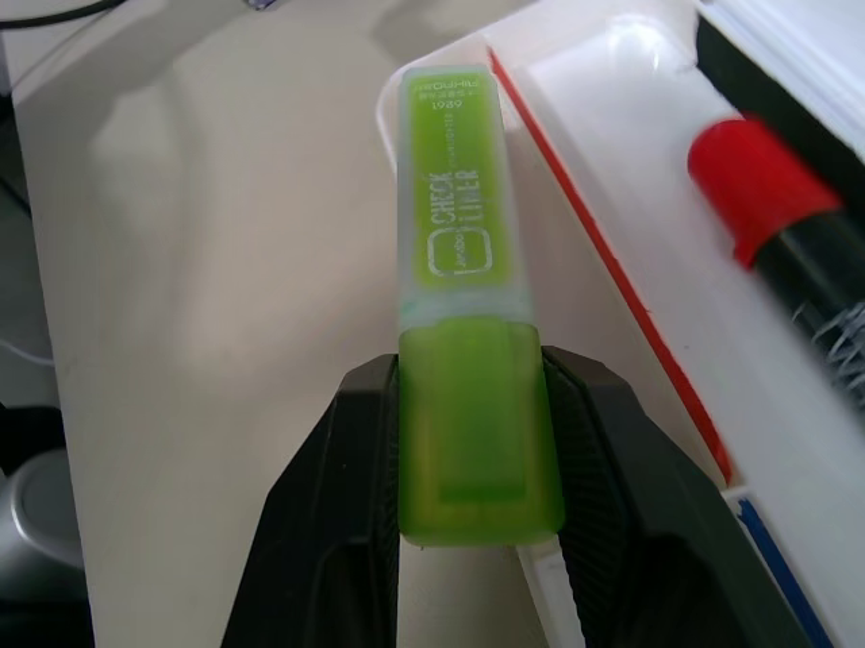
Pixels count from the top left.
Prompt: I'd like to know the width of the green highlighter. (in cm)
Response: 2.3 cm

